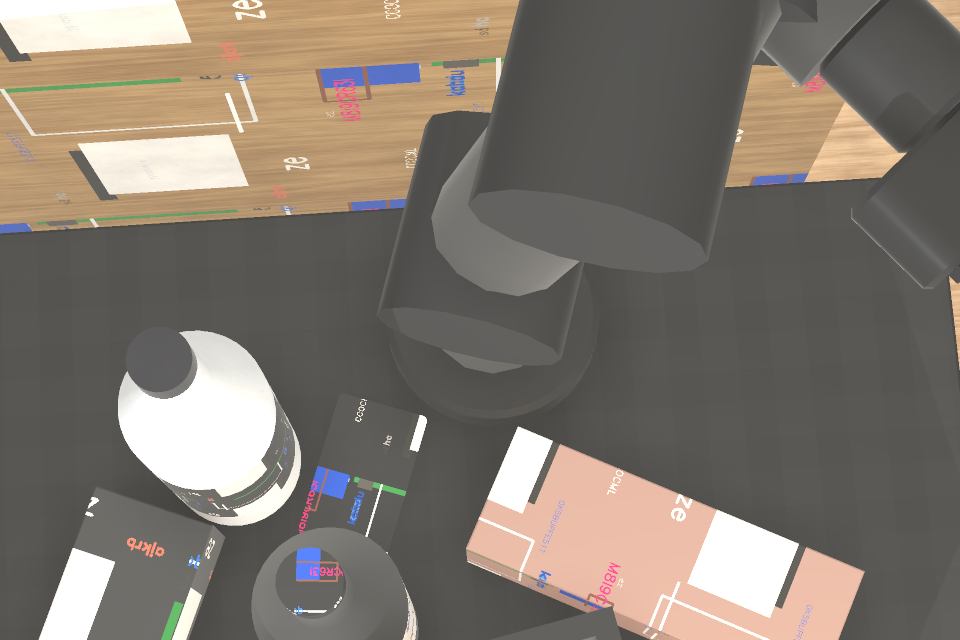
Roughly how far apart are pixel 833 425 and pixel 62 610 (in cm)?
45.4

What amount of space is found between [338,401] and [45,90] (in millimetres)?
380

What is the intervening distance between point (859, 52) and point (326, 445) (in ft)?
1.562

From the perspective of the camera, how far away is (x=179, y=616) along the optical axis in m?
1.194

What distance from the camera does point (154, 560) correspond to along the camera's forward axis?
1.200 meters

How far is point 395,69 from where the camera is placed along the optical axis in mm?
1514

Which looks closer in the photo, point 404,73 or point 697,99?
point 697,99

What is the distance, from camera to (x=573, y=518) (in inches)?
46.89

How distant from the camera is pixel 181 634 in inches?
47.94

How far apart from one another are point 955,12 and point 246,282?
103.7cm

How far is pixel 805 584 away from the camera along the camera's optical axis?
1.183 metres

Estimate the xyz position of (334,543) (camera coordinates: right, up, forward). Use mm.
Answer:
(-70, -108, 1049)

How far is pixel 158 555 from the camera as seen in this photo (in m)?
1.201

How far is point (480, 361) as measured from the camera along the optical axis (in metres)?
1.219

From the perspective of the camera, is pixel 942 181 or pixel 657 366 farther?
pixel 657 366

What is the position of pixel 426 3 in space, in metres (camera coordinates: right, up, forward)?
(-0.034, 0.203, 1.392)

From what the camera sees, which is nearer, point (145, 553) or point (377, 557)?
point (377, 557)
